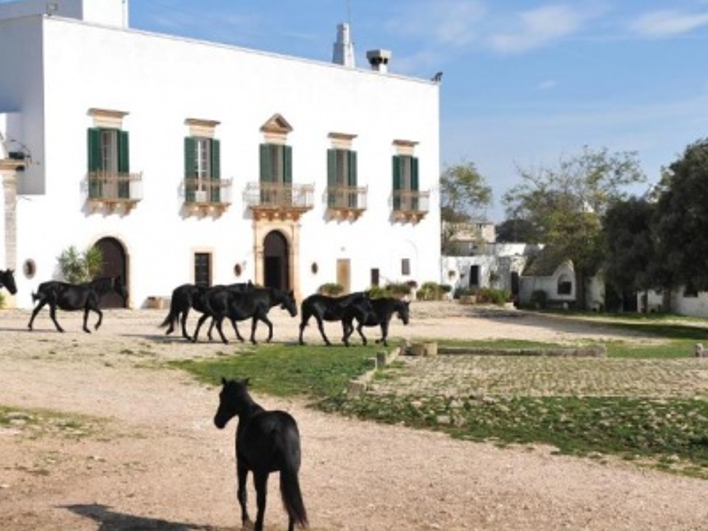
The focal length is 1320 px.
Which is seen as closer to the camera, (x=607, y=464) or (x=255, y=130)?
(x=607, y=464)

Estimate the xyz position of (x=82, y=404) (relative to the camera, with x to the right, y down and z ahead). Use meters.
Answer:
(-3.61, 1.84, 17.40)

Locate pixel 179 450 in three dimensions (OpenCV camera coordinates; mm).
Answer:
(-1871, 1985, 14076)

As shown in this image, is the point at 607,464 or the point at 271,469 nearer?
the point at 271,469

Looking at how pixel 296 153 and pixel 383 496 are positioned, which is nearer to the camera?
pixel 383 496

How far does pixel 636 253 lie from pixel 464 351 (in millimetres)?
17017

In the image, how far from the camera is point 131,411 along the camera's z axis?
17.0 meters

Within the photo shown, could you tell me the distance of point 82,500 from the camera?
1144cm

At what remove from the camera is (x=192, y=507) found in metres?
11.3

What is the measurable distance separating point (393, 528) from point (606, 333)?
28.2 m

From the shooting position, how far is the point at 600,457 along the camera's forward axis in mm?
14415

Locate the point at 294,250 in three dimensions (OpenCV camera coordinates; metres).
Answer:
(-2.12, -0.54, 46.95)

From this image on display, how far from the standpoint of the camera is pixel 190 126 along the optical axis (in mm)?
42732

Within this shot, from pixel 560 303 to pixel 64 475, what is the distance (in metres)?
45.6

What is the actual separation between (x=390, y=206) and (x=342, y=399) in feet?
108

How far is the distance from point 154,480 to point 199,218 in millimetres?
31319

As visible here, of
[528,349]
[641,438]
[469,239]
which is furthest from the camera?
[469,239]

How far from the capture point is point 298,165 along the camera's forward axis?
47.1 meters

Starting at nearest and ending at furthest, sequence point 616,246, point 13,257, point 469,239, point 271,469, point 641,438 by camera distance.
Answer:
point 271,469, point 641,438, point 13,257, point 616,246, point 469,239

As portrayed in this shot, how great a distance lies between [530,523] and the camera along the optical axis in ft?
36.5

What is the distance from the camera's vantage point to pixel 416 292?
51.3 metres

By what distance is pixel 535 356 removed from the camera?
27161 mm

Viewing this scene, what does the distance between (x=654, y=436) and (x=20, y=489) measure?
24.1 ft
